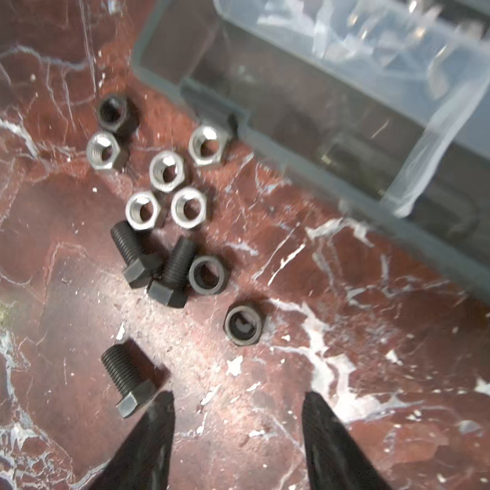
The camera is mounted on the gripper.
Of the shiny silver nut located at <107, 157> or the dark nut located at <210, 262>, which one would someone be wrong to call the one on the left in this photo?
the dark nut
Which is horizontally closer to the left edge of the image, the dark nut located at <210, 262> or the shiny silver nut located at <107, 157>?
the shiny silver nut
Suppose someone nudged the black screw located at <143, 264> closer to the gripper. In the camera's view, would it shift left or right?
right
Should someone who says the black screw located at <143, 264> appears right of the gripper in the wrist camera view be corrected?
yes
